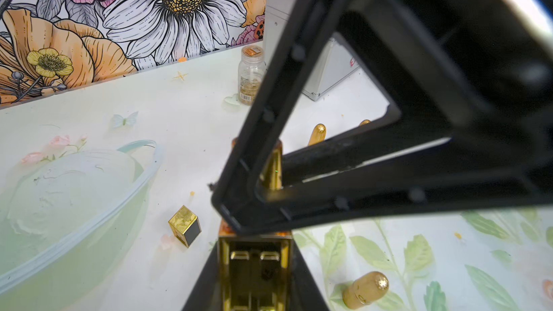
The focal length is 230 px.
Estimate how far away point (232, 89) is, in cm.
47.1
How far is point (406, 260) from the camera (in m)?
0.27
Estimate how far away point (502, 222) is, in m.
0.31
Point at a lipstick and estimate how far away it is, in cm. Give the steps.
Position in the image: (254, 277)
Opposite edges: (219, 276), (290, 276)
Apparent size = 290 - 219 = 71 px
Actual size ≈ 2.3 cm
Distance = focal length × actual size / apparent size = 230 × 2.3 / 71 = 7.5 cm
